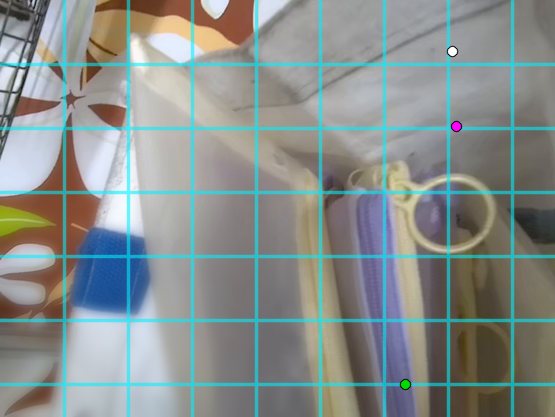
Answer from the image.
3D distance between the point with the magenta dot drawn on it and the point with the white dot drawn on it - 36 millimetres
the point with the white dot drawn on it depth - 107 millimetres
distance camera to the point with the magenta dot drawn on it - 138 millimetres
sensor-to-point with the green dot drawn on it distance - 123 millimetres
